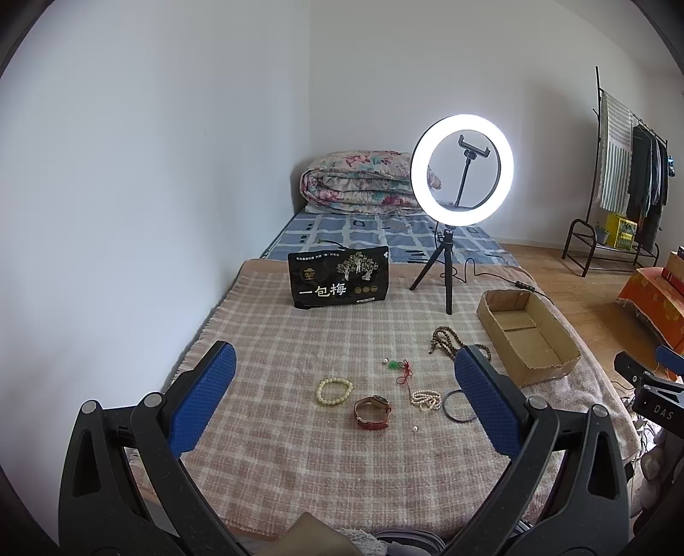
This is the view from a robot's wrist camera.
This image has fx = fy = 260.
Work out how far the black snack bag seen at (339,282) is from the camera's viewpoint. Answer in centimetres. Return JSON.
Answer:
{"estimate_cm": 62.6}
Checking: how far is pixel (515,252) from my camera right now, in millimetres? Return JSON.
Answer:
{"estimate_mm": 1751}
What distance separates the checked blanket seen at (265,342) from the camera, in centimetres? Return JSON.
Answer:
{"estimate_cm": 52.3}
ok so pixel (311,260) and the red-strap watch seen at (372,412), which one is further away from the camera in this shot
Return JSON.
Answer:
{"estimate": "pixel (311,260)"}
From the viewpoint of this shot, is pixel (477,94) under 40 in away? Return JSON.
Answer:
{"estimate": false}
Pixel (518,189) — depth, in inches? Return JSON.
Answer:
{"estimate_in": 65.8}
